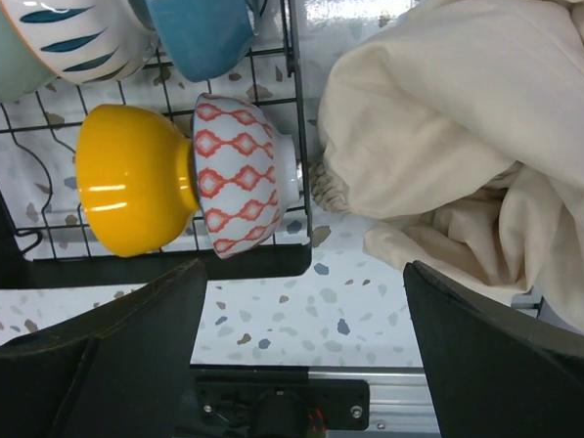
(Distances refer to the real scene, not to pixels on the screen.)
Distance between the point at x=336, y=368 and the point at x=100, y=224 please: 29.6 cm.
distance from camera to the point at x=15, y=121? 34.9 cm.
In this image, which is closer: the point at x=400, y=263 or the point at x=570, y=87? The point at x=570, y=87.
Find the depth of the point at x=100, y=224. 24.6 cm.
